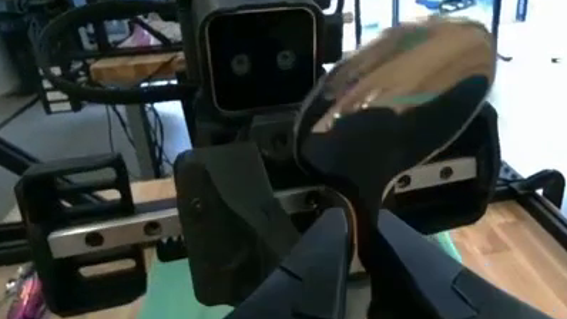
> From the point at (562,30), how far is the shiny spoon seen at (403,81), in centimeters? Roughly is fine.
540cm
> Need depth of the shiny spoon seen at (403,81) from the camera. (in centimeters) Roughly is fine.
9cm
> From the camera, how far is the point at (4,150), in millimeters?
563mm
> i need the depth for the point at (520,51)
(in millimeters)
4211mm
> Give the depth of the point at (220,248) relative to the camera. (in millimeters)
157mm
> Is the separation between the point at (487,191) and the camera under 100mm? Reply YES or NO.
NO
